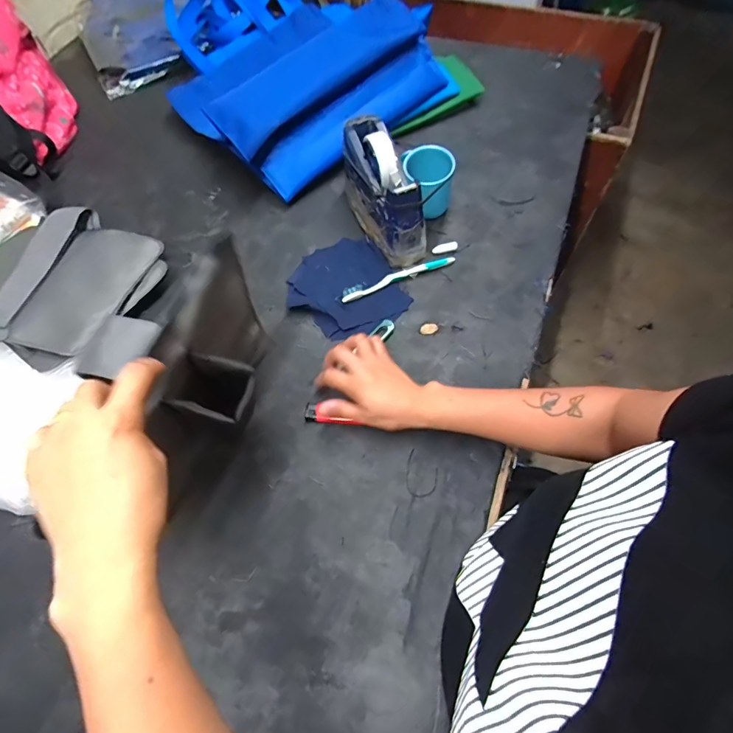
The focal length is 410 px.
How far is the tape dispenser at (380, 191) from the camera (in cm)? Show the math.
Edges: (345, 124), (420, 261)
Physical span across the line of sight: about 23.1 cm
Span in the image = sqrt((420 - 345)^2 + (261 - 124)^2) = 156 px
Distance from the camera = focal length * physical span / span in the image = 410 * 23.1 / 156 = 60.7 cm
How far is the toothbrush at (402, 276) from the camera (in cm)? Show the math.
Edges: (342, 299), (453, 256)
Physical span across the line of sight: about 17.1 cm
Span in the image = sqrt((453 - 342)^2 + (299 - 256)^2) = 119 px
Distance from the camera = focal length * physical span / span in the image = 410 * 17.1 / 119 = 58.9 cm
